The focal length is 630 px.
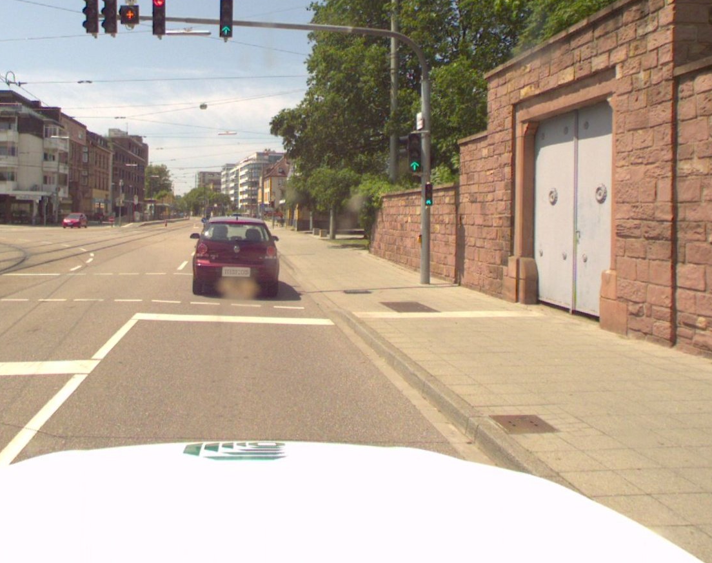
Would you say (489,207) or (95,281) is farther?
(95,281)

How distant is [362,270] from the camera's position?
1684 cm

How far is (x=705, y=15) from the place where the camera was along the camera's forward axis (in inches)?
282

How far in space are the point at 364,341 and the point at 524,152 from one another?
469 cm

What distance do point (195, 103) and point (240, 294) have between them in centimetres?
3041

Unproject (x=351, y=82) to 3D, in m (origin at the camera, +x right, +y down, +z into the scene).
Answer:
(-0.29, -7.26, 23.02)

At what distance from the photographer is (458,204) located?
1366 cm

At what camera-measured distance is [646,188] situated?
299 inches

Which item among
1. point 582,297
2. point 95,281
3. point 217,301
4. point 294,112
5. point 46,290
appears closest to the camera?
point 582,297

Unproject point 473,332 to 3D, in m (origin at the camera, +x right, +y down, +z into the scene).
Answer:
(1.30, 0.57, 8.08)

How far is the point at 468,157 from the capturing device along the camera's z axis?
12.9 metres

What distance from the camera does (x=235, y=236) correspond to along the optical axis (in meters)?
11.3

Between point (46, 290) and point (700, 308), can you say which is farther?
point (46, 290)

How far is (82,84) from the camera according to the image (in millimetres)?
17686

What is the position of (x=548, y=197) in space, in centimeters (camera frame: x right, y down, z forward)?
(282, -132, 1034)

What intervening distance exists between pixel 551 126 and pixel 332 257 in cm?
1134

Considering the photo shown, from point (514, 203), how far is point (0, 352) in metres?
8.20

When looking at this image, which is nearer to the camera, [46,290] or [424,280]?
[46,290]

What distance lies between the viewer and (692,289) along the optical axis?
281 inches

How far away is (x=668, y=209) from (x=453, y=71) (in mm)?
12996

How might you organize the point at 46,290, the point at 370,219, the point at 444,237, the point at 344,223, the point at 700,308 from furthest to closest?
the point at 344,223 > the point at 370,219 > the point at 444,237 > the point at 46,290 > the point at 700,308

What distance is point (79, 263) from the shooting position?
1772 cm

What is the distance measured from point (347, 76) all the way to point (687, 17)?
16.3 m
